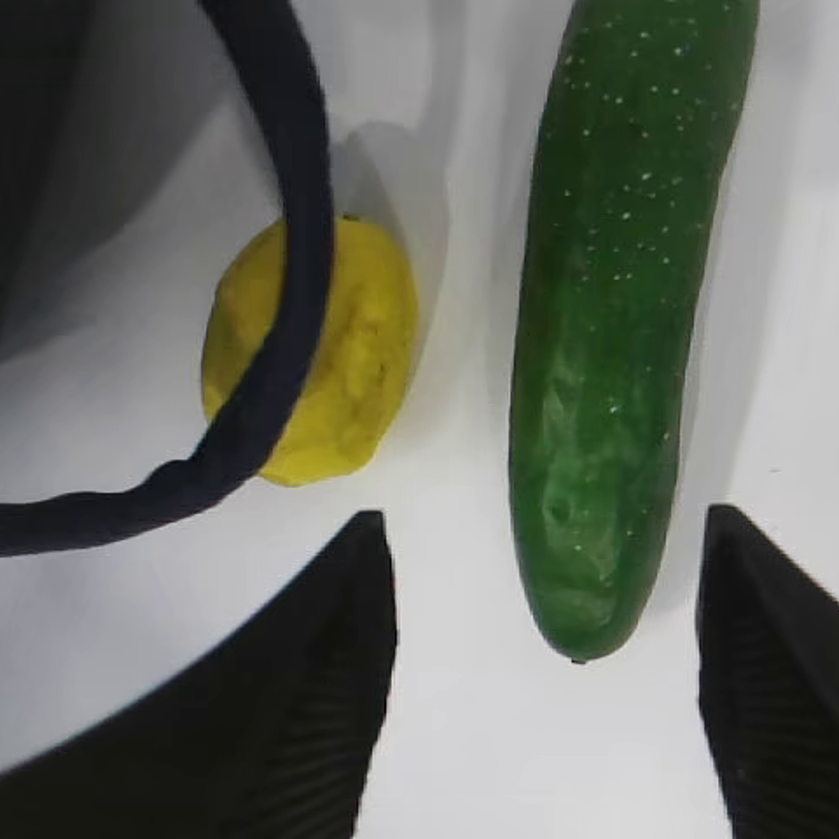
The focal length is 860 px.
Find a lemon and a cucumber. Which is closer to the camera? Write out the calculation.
Lemon: pixel (359, 380), depth ≈ 21.5 cm
Cucumber: pixel (645, 95), depth ≈ 17.8 cm
Comparison: 17.8 < 21.5
Closer: cucumber
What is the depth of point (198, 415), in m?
0.277
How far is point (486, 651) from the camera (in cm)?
24.6
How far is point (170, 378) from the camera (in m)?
0.280
